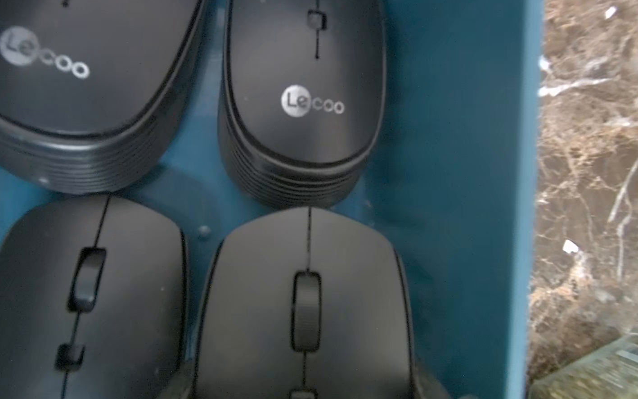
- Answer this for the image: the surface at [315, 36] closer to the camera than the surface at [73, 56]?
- no
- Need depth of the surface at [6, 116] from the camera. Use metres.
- 0.073 m or so.
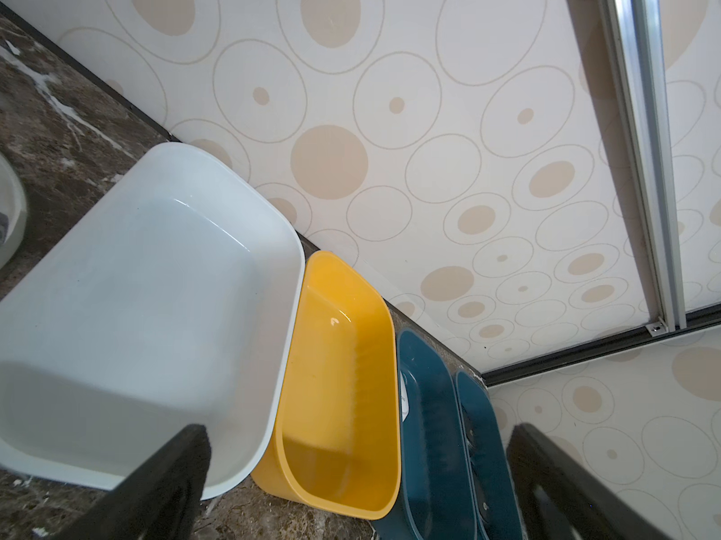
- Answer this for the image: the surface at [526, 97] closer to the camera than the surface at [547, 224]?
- yes
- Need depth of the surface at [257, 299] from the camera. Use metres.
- 0.331 m or so.
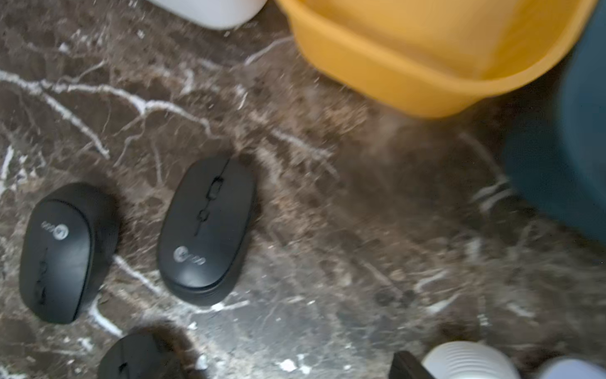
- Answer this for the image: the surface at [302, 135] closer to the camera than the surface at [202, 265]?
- no
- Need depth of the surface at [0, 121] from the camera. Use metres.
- 0.224 m or so.
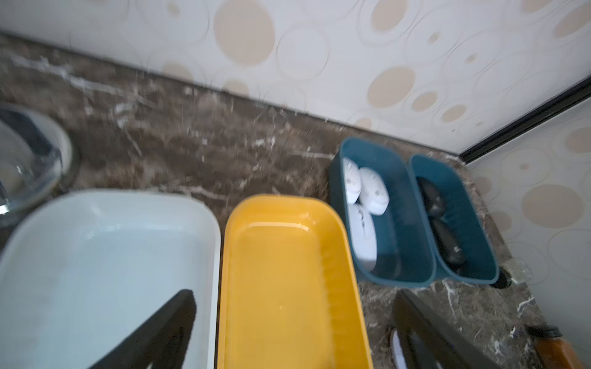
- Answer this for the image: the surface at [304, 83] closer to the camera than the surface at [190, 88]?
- no
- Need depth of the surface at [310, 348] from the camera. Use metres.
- 0.271 m or so.
